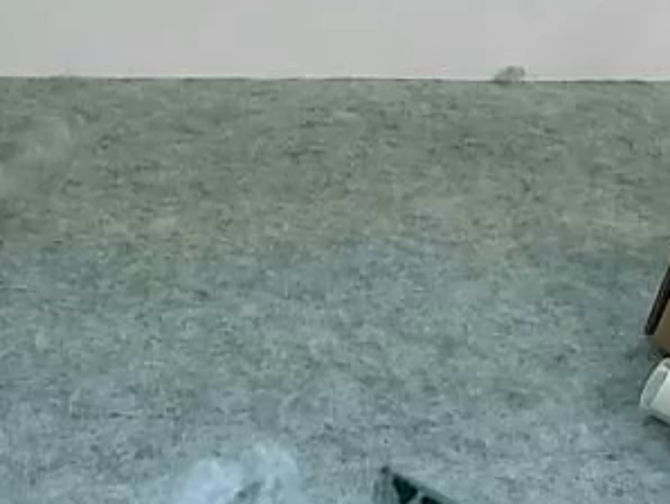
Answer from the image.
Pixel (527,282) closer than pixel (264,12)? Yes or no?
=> yes
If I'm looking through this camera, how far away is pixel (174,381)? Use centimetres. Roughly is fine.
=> Pixel (174,381) sits about 29 cm away.
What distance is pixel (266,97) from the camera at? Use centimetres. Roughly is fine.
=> 44 cm, roughly.
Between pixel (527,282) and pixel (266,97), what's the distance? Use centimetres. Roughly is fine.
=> Best guess: 15 cm.
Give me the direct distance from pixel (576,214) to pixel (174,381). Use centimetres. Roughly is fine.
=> Straight line: 18 cm.
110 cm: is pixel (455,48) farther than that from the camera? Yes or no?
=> no
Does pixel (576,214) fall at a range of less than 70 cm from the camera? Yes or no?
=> yes
